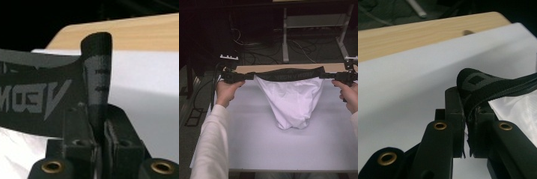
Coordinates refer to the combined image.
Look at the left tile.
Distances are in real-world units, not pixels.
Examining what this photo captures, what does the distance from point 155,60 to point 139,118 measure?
0.089m

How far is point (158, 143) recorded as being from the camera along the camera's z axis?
274mm

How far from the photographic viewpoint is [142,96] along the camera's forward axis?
33.1cm

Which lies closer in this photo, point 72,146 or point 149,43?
point 72,146

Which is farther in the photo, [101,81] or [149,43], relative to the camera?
[149,43]

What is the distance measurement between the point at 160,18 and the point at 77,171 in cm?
41.5

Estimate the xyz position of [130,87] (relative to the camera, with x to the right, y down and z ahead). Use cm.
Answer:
(5.2, -0.2, 35.4)

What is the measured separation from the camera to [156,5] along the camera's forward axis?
4.918ft

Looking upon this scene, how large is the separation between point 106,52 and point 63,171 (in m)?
0.046

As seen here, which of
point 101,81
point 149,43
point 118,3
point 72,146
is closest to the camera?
point 72,146

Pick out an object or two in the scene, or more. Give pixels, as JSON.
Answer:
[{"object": "band", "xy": [97, 72]}]

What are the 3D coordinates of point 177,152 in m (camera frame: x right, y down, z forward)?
(0.082, 0.060, 0.256)

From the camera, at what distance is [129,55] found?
1.307 ft

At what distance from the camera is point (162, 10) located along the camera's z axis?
1.507 meters

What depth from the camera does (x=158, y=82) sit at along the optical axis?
329mm

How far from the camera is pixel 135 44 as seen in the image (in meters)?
0.443

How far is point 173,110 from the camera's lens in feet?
0.954

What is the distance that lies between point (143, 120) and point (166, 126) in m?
0.029
